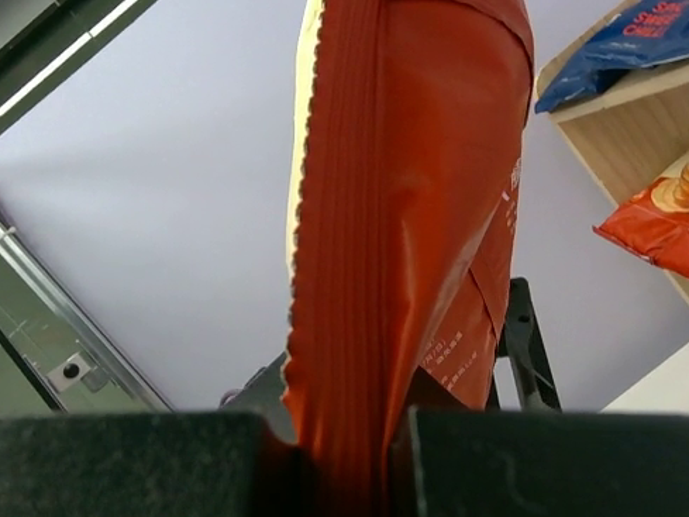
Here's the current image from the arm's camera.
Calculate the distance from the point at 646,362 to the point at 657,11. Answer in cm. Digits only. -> 59.0
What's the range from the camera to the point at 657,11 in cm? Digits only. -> 49.9
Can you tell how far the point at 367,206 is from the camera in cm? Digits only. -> 8.1
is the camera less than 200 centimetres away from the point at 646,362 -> Yes.
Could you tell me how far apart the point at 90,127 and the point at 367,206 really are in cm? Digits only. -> 88.7
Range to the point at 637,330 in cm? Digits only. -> 87.8
